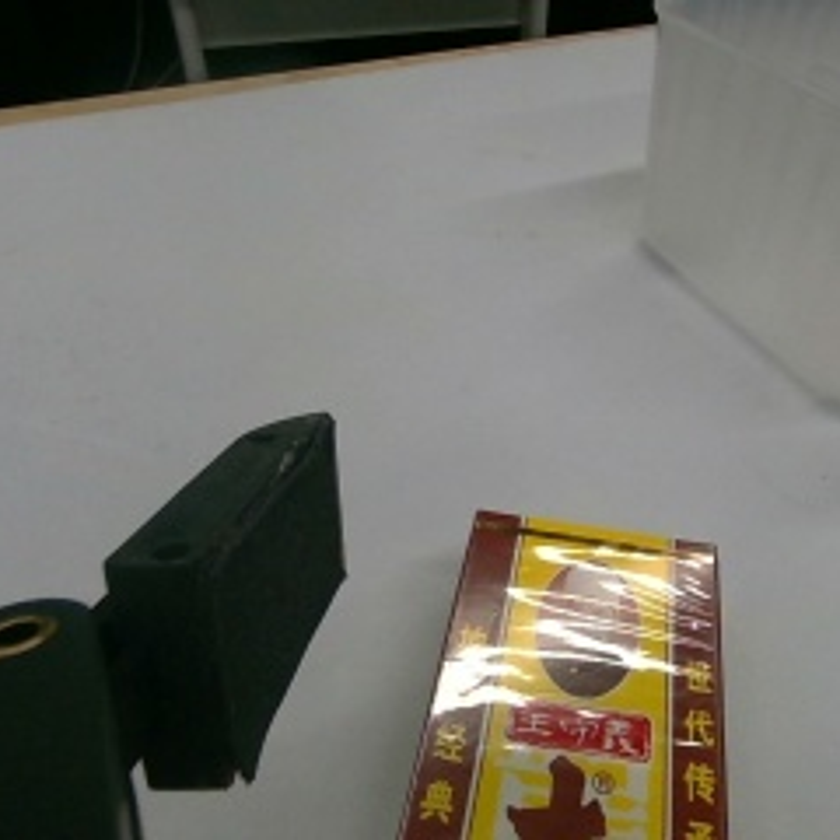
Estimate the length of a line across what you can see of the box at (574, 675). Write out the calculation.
Real span ≈ 5.8 cm
Edge pixels: (442, 675), (719, 675)
Apparent span = 719 − 442 = 277 px
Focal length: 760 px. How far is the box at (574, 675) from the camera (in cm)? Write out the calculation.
Distance = focal length × real span / apparent span = 760 × 5.8 / 277 = 15.9 cm
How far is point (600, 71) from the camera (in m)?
0.451
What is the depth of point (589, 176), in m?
0.358
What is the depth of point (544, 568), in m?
0.177
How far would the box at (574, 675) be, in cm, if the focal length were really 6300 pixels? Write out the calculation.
Distance = focal length × real span / apparent span = 6300 × 5.8 / 277 = 131.9 cm
